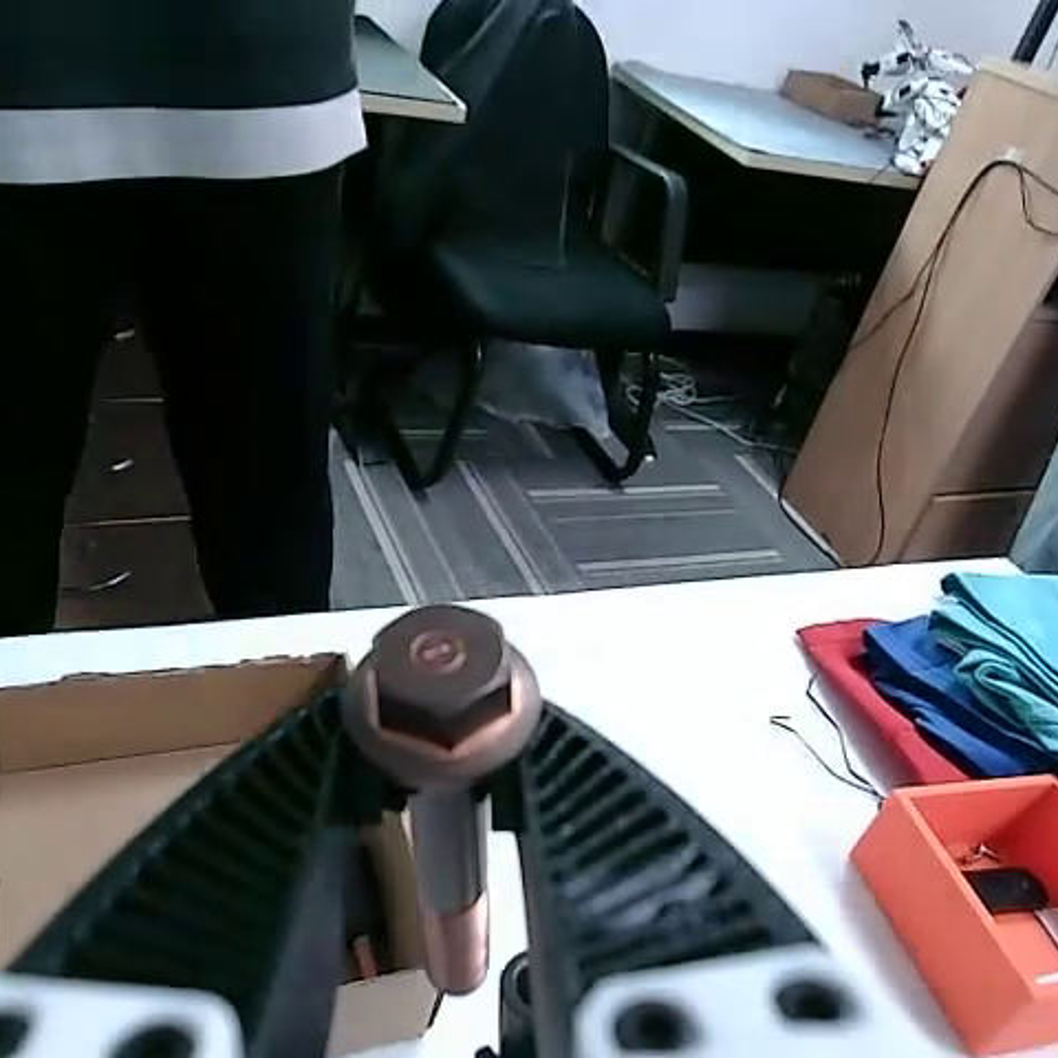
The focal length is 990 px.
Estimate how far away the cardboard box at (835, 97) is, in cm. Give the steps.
Real size ≈ 21.5 cm
Opposite edges: (785, 81), (877, 111)
Size in pixels = √((877 − 785)² + (111 − 81)²) = 97 px
Distance = focal length × real size / size in pixels = 990 × 21.5 / 97 = 219.4 cm
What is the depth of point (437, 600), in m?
1.532
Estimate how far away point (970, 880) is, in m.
0.464
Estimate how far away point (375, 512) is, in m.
1.662
